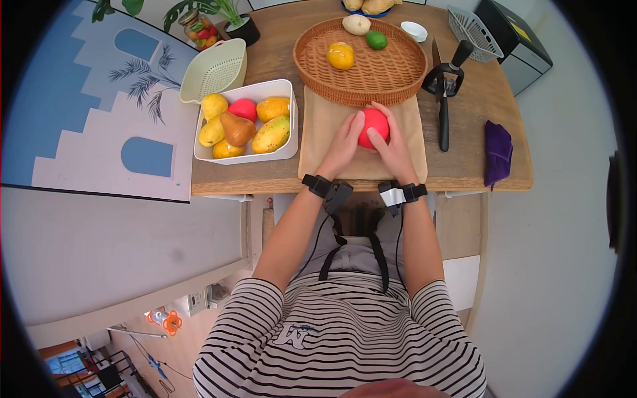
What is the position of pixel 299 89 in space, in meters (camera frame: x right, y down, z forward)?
(-0.033, -0.298, 0.483)

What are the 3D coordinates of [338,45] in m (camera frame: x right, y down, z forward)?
(0.064, -0.382, 0.389)

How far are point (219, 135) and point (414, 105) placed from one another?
46.5cm

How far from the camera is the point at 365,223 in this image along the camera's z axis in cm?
106.8

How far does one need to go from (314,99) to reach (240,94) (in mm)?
184

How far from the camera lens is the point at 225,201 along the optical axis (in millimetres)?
1047

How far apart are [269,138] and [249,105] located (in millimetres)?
114

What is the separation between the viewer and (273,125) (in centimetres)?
40.8

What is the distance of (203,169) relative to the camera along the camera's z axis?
519 millimetres

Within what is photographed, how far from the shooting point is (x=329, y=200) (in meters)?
0.41

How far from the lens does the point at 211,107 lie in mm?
390

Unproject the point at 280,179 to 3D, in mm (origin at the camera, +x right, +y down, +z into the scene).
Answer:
(-75, -53, 482)

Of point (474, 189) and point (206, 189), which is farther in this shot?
point (206, 189)

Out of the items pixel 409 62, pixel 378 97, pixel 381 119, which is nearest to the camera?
pixel 381 119

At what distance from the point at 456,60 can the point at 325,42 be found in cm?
36.6

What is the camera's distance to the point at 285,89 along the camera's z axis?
442 mm

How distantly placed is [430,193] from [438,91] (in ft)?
1.09

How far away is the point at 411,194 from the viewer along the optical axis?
0.36 meters

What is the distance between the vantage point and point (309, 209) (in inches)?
15.06

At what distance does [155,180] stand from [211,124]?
0.681ft

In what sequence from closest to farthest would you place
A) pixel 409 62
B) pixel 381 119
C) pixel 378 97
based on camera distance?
pixel 381 119, pixel 378 97, pixel 409 62

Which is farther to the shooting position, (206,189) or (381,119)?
(206,189)
